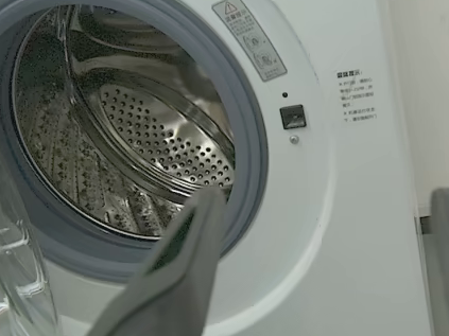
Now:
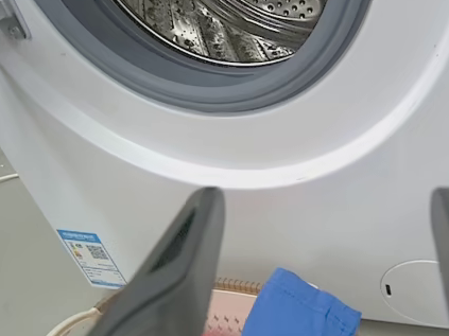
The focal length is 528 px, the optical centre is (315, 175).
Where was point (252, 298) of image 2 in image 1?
out of view
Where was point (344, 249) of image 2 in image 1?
out of view
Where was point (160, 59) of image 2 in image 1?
[91, 239]
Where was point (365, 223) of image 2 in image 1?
out of view
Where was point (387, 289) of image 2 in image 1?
out of view
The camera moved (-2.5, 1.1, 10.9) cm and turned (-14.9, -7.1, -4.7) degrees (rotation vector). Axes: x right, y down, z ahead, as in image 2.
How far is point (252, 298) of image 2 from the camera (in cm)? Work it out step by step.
Same point in image 1: out of view, so can't triangulate
Estimated depth ≈ 54.4 cm
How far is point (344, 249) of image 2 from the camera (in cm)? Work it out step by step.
Same point in image 1: out of view, so can't triangulate
Estimated depth ≈ 55.9 cm
